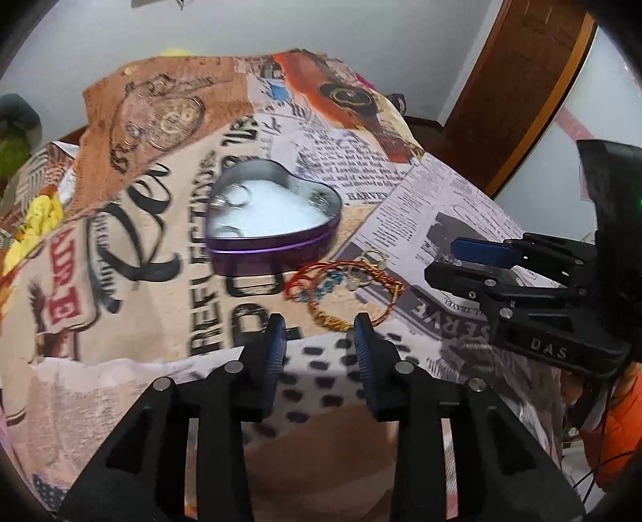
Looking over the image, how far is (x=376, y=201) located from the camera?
231 millimetres

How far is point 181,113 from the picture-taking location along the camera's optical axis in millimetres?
362

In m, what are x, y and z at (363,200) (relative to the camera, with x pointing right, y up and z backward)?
(0.040, 0.055, -0.227)

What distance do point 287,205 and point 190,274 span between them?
0.090 metres

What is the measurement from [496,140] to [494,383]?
193.5 centimetres

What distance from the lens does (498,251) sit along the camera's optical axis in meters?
0.146

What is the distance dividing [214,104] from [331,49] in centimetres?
118.4

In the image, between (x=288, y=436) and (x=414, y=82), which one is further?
(x=414, y=82)

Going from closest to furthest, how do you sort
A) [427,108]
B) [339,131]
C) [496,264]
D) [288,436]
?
[288,436], [496,264], [339,131], [427,108]

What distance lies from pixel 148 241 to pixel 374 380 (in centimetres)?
20.5

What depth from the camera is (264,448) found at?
0.293ft

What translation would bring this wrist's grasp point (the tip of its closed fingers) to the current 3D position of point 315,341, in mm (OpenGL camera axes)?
(-3, -13, -7)

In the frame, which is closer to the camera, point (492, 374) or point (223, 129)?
point (492, 374)

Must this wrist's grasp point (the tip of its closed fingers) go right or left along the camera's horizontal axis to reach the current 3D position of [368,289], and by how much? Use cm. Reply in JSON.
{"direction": "right", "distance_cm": 3.4}

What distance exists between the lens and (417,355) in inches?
5.39

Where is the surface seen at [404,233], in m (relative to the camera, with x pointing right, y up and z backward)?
(0.073, 0.022, -0.209)

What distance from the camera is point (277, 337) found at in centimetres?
9.9

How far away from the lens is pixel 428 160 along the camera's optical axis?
308 mm

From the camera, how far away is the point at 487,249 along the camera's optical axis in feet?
0.502

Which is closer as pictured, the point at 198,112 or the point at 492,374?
the point at 492,374

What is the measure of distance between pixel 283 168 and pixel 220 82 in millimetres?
383

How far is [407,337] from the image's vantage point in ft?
0.488

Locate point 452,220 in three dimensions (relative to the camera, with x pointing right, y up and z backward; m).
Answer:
(0.139, 0.040, -0.233)

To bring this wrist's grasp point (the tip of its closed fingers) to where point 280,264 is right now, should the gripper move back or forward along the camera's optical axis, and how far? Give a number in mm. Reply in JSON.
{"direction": "forward", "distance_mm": 30}

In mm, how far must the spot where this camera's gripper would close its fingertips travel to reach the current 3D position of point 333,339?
18

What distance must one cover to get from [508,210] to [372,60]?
1212 mm

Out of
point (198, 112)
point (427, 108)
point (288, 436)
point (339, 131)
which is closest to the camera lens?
point (288, 436)
